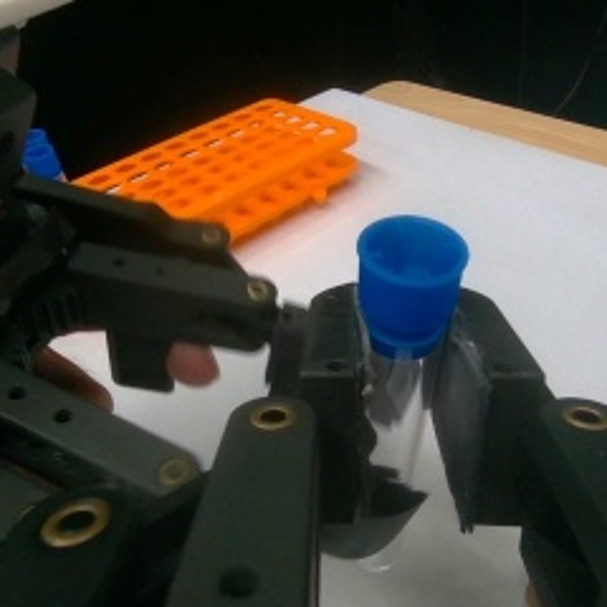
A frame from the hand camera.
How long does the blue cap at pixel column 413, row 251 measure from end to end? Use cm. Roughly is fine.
2 cm
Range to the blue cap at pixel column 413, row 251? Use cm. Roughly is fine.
7 cm
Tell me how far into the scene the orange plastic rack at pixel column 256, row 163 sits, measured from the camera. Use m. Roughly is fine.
0.41 m
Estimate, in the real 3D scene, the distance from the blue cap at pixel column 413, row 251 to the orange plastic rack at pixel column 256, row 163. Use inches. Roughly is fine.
14 in
